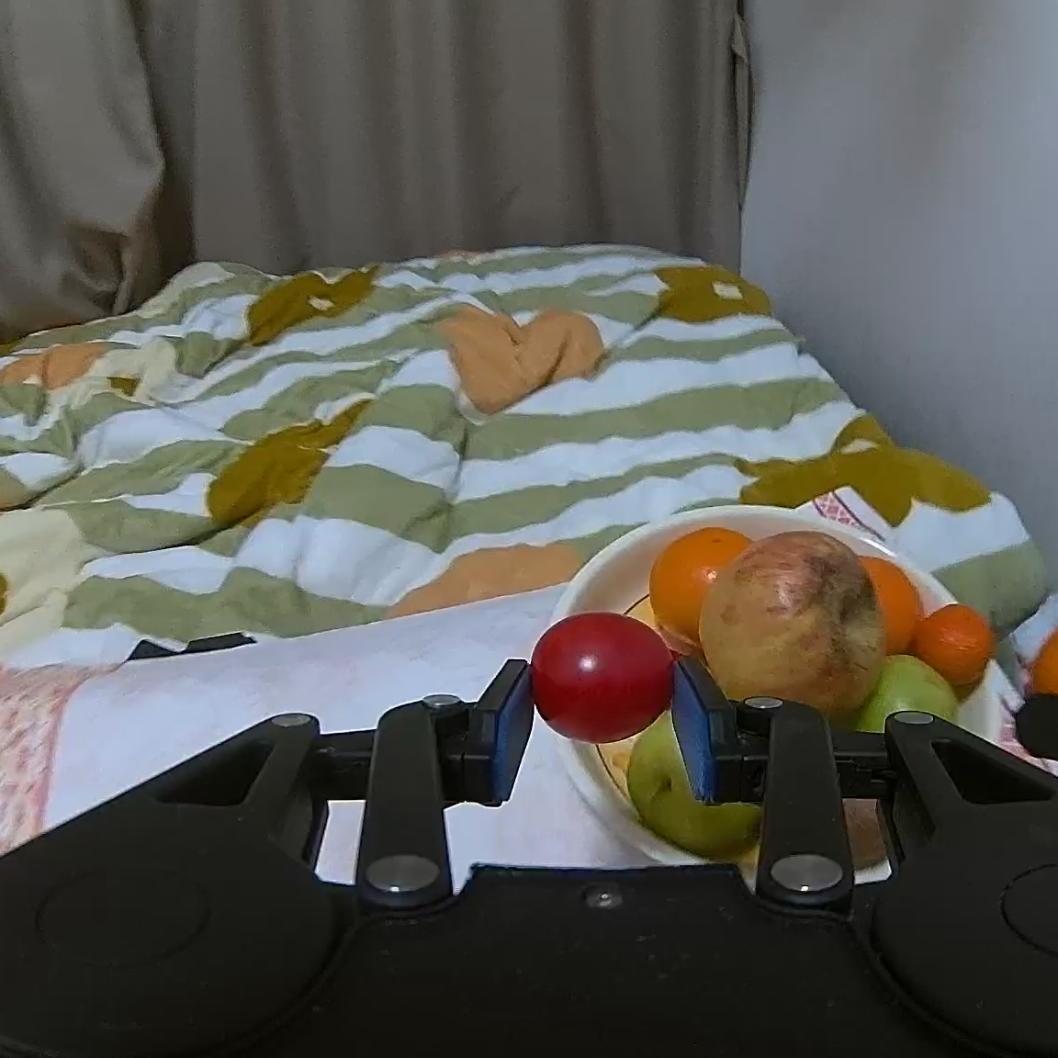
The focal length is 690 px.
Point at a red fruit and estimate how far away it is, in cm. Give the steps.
Pixel: (601, 676)
Endpoints: (591, 743), (611, 613)
Span in pixels = √((611 - 591)² + (743 - 613)²) = 132 px
Real span ≈ 2.9 cm
Distance = focal length × real span / span in pixels = 690 × 2.9 / 132 = 15.2 cm
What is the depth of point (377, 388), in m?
0.801
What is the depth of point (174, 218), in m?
1.013
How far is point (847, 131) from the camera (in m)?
0.885
